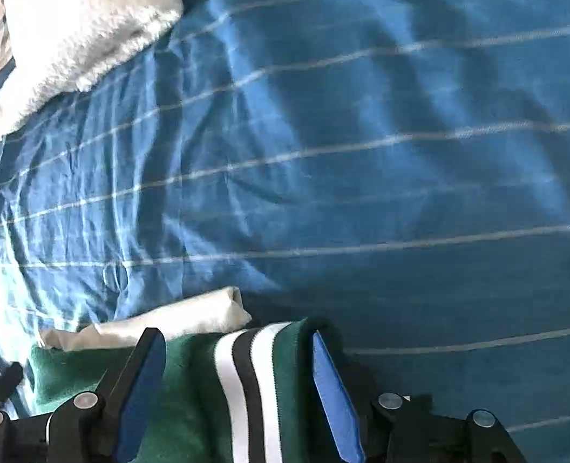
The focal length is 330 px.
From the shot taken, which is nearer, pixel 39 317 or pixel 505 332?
pixel 505 332

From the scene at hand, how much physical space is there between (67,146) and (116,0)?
0.190 meters

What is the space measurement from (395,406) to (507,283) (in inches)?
6.12

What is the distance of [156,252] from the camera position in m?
0.277

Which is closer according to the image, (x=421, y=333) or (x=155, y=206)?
(x=421, y=333)

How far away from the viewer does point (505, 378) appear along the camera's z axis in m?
0.173

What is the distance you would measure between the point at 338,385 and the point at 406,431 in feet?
0.088

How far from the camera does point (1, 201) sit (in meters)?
0.396

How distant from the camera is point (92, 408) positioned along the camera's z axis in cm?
6.5

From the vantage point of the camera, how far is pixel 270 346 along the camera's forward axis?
0.124 metres

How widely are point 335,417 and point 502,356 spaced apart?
0.530ft

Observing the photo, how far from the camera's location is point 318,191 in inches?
9.00

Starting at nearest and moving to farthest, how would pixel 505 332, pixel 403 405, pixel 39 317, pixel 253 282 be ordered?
pixel 403 405
pixel 505 332
pixel 253 282
pixel 39 317

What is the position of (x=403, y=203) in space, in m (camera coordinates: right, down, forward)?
(0.077, -0.018, 0.208)

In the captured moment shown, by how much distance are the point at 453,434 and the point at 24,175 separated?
53.2 cm

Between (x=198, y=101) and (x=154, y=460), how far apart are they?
10.61 inches

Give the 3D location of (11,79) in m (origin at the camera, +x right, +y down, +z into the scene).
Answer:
(-0.361, -0.219, 0.307)

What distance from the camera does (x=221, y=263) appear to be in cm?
25.4

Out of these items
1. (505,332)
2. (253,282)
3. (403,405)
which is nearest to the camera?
(403,405)

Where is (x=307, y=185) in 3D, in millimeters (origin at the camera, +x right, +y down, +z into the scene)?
(16, -32, 232)

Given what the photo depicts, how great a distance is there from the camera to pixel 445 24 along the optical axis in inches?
7.43

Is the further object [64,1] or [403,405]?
[64,1]

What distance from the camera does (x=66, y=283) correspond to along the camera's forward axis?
1.074 feet
